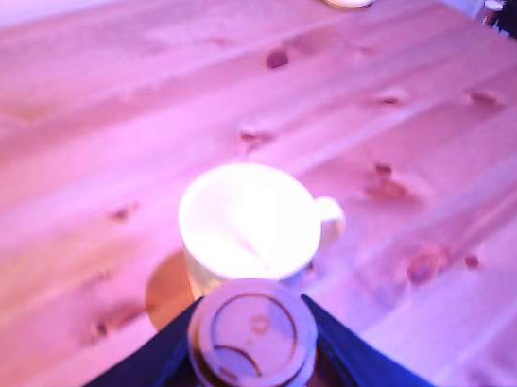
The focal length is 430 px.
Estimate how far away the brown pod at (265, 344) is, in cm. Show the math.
Actual size ~ 2.8 cm
Edges: (190, 344), (315, 344)
Size in the image = 315 - 190 = 125 px
Distance from the camera = focal length * actual size / size in the image = 430 * 2.8 / 125 = 9.6 cm
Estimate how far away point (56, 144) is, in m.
0.390
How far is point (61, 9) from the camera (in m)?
0.544
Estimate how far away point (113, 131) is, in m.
0.407
